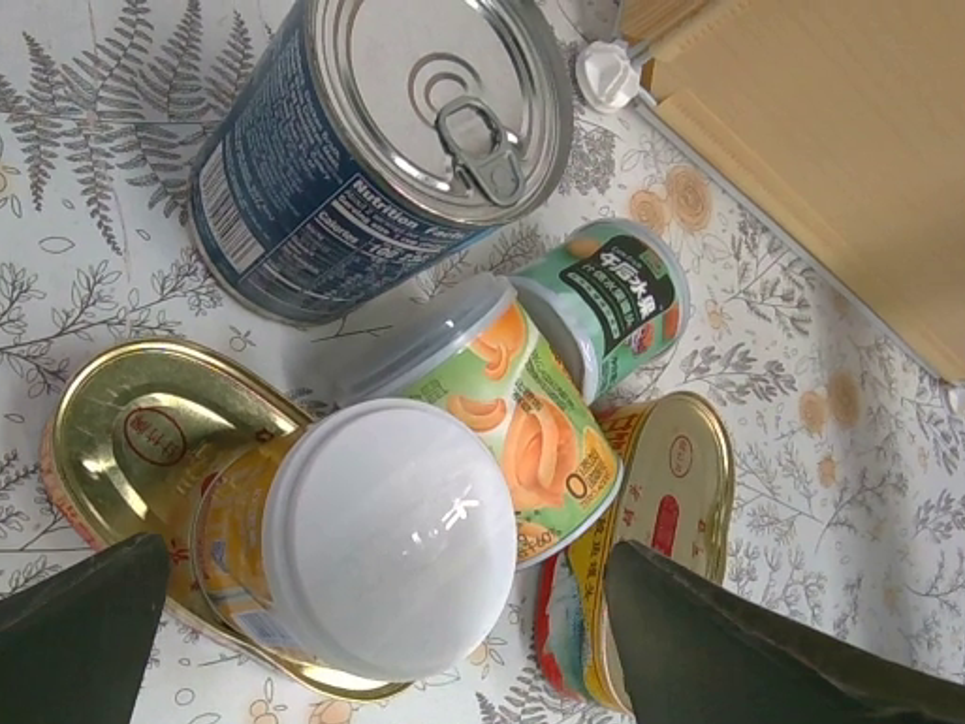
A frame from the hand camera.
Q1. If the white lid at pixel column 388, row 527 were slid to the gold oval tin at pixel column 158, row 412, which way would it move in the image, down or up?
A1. Up.

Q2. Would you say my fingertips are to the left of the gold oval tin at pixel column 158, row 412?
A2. No.

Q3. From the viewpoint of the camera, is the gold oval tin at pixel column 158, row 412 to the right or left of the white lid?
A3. Left.

